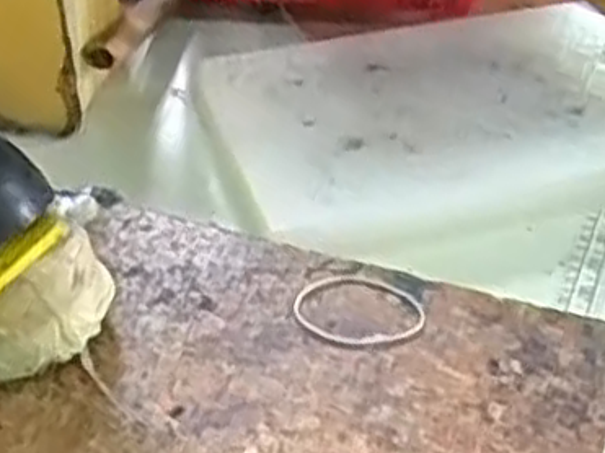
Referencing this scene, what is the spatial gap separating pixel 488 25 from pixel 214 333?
1.096 feet

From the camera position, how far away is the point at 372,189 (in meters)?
0.627

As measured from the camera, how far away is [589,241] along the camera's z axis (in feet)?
2.068

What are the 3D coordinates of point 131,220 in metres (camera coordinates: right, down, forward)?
(-0.091, -0.003, 0.591)

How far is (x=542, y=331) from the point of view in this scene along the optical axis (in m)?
0.532

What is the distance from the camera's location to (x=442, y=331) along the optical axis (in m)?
0.531

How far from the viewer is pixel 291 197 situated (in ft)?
2.021

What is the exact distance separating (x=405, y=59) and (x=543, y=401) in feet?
0.957

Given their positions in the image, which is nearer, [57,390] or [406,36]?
[57,390]

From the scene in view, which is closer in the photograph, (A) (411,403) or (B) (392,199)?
(A) (411,403)

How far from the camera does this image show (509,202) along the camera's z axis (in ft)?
2.114

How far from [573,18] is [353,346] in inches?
14.20

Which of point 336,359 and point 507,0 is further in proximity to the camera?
point 507,0

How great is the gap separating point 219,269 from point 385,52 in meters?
0.231

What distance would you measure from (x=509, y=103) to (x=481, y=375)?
23.7 centimetres

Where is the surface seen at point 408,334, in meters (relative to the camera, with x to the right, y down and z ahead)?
(0.050, 0.051, 0.528)

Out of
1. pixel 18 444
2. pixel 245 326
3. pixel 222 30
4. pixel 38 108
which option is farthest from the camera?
pixel 222 30

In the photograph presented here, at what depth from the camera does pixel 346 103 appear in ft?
2.217

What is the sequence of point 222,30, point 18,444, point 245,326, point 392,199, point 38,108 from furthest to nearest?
point 222,30 > point 38,108 > point 392,199 > point 245,326 > point 18,444

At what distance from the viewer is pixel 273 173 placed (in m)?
0.633

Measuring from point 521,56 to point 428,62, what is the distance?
0.063 meters

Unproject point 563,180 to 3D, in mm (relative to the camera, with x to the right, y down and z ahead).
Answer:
(152, -27, 650)

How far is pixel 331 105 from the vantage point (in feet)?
2.207
